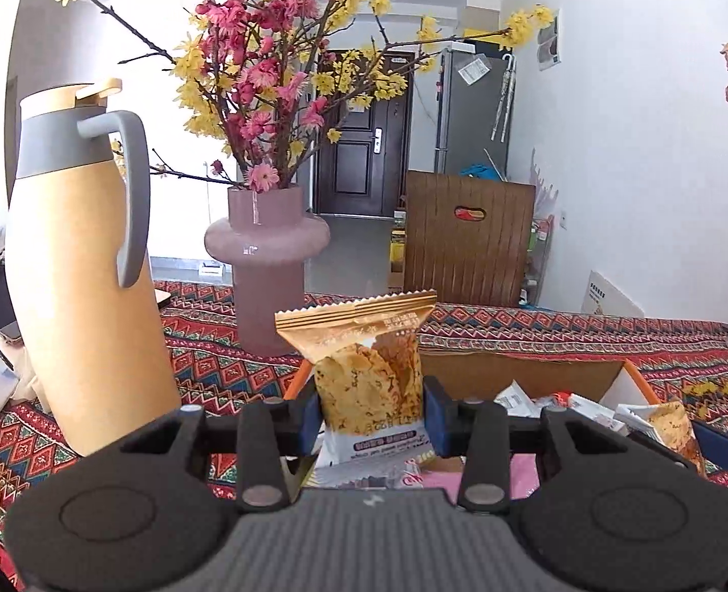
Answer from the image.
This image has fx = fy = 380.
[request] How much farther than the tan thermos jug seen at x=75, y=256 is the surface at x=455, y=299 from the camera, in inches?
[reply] 37.7 inches
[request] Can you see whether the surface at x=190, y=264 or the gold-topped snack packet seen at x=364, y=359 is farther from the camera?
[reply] the surface at x=190, y=264
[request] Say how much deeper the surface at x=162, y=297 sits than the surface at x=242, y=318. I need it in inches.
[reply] 4.6 inches
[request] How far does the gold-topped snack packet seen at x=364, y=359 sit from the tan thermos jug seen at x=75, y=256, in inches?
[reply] 8.7 inches
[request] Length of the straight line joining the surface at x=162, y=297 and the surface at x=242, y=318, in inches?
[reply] 8.6 inches
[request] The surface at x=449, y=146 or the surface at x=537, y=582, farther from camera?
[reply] the surface at x=449, y=146
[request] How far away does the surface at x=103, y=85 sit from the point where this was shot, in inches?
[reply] 7.2 inches
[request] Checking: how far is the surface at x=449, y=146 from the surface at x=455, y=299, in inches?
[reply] 79.0 inches
